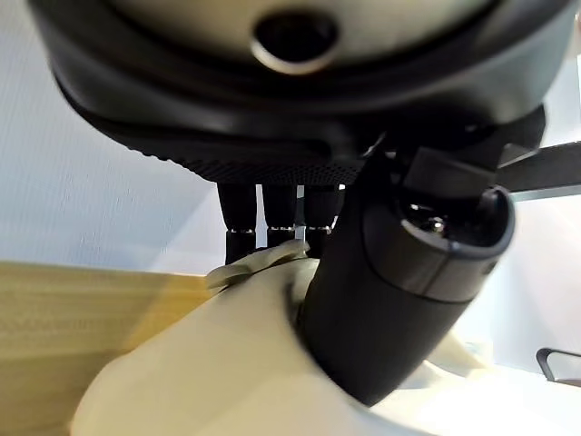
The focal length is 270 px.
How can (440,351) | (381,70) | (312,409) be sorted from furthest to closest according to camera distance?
(440,351) → (312,409) → (381,70)

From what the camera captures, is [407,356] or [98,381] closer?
[407,356]

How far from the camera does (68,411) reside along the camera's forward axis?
135 mm

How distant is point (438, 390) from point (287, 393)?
0.07m

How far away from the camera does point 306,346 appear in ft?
0.26

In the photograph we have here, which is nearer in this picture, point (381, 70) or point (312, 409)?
point (381, 70)

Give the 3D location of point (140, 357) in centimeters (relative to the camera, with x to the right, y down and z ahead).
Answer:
(-6.3, 5.0, 10.6)

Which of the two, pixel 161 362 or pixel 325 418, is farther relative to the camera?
pixel 161 362

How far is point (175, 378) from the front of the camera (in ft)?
0.28

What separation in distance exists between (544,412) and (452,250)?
0.356 feet

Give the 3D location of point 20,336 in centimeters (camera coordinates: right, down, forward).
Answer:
(-13.2, 5.0, 12.6)

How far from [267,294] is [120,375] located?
0.07 meters

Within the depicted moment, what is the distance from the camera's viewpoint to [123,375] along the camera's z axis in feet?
0.34

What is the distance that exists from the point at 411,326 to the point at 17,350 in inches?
6.76

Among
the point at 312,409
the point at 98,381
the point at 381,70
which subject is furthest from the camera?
the point at 98,381

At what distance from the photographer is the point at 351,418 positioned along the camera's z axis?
0.06 meters

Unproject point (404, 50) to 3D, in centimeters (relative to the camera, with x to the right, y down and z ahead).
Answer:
(1.5, -2.7, 4.2)

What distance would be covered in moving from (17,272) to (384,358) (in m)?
0.17

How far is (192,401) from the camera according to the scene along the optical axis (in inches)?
2.94

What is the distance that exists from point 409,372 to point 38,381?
0.549 feet

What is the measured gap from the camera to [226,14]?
39 millimetres

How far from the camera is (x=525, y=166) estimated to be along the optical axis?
15.1 centimetres

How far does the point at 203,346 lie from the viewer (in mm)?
89
